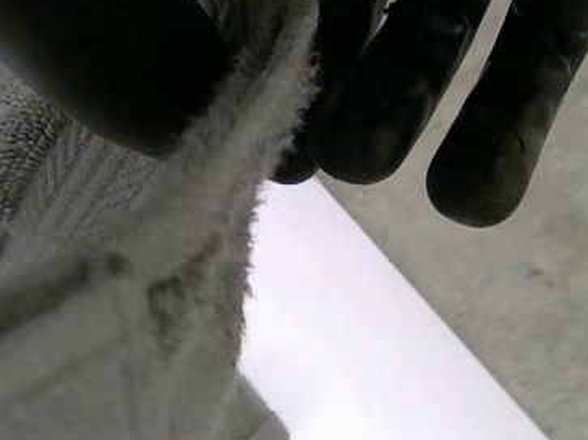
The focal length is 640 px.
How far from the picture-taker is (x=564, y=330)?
0.637m

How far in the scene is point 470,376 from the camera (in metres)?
0.642

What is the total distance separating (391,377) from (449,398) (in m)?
0.074

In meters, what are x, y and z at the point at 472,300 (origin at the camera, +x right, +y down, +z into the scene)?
(0.186, 0.084, 0.671)

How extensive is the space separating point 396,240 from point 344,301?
0.136 m

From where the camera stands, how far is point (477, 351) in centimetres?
67.8

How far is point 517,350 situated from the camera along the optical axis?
2.164 feet

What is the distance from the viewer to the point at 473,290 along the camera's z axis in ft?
2.198

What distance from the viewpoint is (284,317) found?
51.6cm

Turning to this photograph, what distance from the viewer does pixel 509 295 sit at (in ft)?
2.148

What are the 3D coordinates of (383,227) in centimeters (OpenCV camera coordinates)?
(9.7, 0.8, 70.1)

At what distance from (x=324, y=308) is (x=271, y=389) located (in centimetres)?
12.2

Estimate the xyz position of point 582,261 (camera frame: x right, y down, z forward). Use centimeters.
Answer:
(27.8, 4.0, 61.9)

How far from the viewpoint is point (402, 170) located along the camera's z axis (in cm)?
68.0

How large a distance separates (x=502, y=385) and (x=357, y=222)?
23.1cm

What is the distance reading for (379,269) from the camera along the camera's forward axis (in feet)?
2.207

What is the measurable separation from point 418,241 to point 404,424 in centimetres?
22.2
